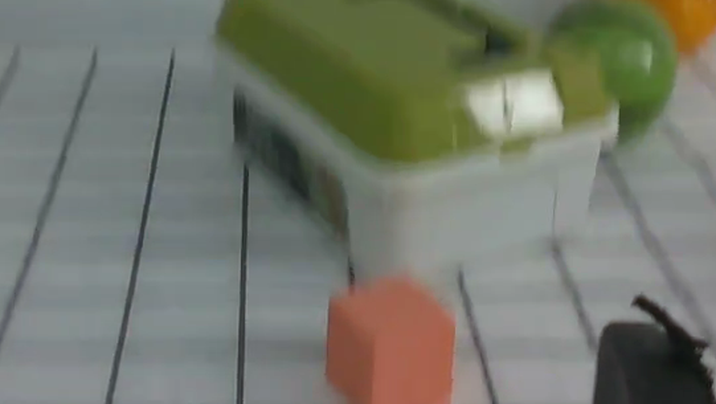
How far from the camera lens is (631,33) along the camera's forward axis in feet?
2.02

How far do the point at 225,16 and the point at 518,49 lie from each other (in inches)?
5.93

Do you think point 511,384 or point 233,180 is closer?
point 511,384

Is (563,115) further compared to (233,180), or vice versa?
(233,180)

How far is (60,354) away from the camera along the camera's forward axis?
46.8 centimetres

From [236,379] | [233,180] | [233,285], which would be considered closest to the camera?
[236,379]

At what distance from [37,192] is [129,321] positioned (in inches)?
4.89

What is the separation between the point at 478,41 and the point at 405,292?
0.14 m

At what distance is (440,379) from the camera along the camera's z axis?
45.1 centimetres

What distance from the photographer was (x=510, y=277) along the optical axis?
0.53m

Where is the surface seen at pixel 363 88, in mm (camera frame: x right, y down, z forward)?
(2, -48, 500)

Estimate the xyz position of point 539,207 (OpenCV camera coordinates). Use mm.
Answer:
(82, 2, 548)

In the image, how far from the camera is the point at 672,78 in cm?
63.7

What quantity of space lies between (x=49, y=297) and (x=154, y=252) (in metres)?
0.05

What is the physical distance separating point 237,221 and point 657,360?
0.46 metres

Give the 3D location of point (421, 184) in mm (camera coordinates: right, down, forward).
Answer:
(26, -7, 498)

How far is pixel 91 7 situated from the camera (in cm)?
75.5

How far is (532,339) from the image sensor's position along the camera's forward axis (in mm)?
489

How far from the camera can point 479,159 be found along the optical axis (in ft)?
1.66

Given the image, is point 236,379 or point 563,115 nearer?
point 236,379

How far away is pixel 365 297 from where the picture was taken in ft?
1.46

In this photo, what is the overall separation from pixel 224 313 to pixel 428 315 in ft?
0.32

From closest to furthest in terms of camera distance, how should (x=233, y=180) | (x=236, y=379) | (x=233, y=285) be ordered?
(x=236, y=379) → (x=233, y=285) → (x=233, y=180)
